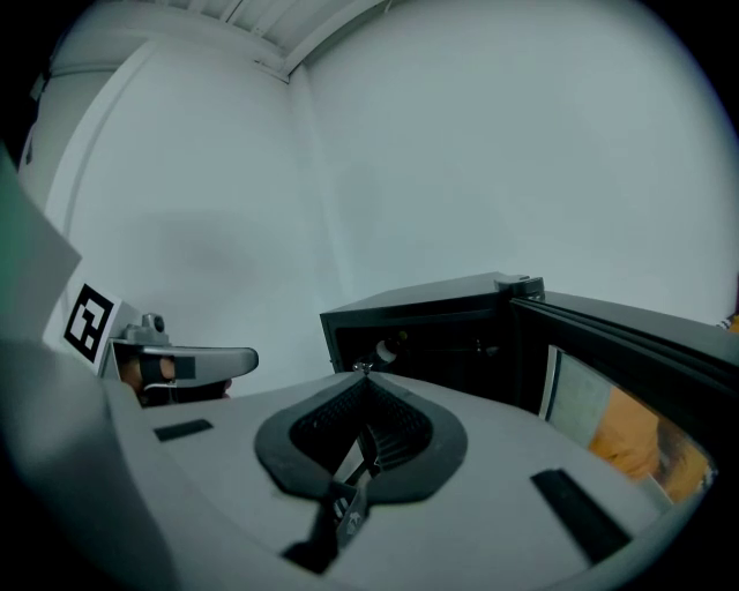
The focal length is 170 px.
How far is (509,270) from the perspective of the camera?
433mm

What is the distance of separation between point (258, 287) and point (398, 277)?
51.9 centimetres

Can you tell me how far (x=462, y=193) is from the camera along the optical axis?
0.465 metres

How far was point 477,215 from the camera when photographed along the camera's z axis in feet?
1.493

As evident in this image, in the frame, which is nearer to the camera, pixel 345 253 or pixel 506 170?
pixel 506 170

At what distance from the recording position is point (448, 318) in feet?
0.751

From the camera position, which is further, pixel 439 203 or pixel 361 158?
pixel 361 158

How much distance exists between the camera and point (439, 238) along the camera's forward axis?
531 mm

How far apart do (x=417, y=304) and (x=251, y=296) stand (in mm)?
574

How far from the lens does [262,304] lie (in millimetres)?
579

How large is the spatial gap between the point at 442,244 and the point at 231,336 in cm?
75.2

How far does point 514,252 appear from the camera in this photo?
41.7 cm

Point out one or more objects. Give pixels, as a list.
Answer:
- bottle (388,346)

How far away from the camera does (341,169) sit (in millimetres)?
678

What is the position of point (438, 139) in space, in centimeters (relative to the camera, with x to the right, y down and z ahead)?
(23.2, -51.5, 45.9)

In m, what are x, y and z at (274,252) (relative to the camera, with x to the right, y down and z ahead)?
(-0.386, -0.153, 0.643)

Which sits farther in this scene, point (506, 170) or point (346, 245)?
point (346, 245)

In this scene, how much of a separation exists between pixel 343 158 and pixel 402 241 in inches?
18.90
